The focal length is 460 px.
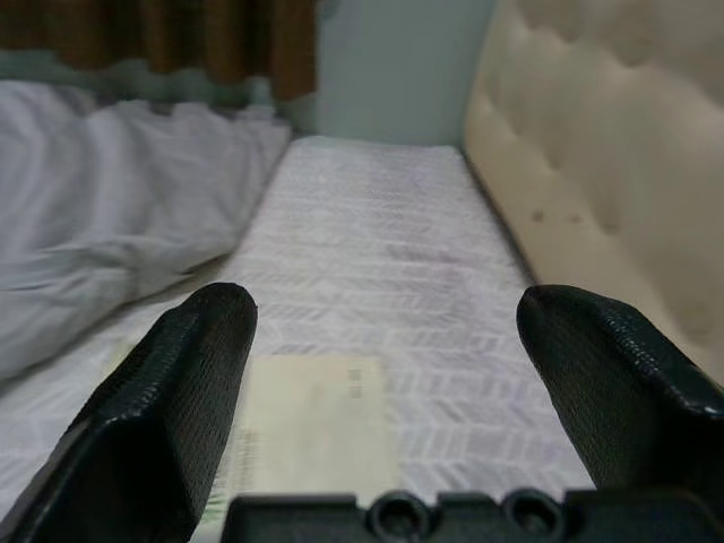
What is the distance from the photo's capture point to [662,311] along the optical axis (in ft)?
1.264

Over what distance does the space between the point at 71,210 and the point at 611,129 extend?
2.285 ft

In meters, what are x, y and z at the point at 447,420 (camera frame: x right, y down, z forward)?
(0.084, 0.151, 0.450)

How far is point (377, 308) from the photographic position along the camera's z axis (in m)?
0.579

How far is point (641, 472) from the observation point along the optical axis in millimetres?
66

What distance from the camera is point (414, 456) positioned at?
0.415 m

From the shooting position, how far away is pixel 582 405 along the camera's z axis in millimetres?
80

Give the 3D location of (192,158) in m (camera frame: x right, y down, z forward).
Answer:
(-0.310, -0.198, 0.832)

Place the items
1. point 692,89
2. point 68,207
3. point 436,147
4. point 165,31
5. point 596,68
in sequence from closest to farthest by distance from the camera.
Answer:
point 692,89 < point 596,68 < point 68,207 < point 165,31 < point 436,147

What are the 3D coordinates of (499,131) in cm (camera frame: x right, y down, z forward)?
(24.3, -24.1, 81.1)

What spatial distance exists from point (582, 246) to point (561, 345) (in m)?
0.482

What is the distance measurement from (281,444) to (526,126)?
0.584m

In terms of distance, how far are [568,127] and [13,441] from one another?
0.680 metres

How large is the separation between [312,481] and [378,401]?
0.342 ft

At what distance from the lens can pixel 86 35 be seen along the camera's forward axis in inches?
33.15

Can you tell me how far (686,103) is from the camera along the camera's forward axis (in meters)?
0.396

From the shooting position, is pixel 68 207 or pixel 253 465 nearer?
pixel 253 465

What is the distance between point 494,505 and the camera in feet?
0.180

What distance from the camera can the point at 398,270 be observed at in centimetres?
65.5

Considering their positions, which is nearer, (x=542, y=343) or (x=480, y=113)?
(x=542, y=343)

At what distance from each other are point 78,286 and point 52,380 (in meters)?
0.096

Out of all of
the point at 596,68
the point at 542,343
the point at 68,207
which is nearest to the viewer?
the point at 542,343

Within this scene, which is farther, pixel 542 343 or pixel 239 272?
pixel 239 272
